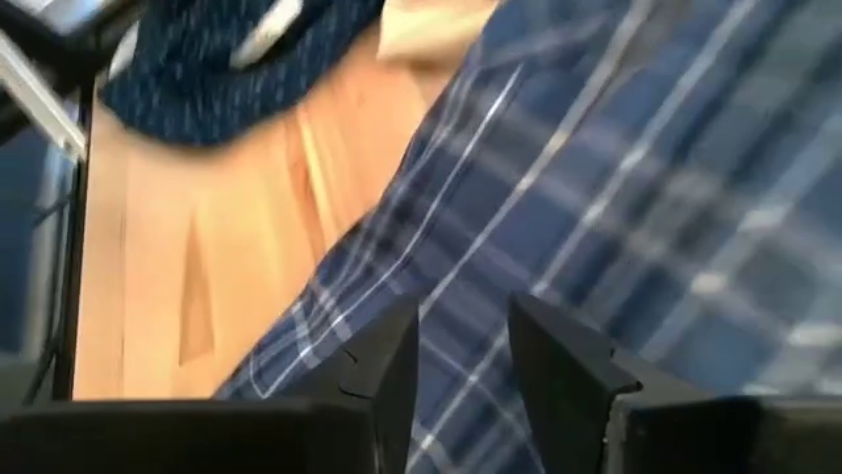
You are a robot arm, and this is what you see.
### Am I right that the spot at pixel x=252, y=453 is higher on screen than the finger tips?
no

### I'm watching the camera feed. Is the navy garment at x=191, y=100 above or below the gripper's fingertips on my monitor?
above

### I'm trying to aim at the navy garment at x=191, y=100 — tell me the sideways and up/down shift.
left: 20.0cm and up: 4.0cm

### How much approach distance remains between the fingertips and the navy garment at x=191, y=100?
26.3cm

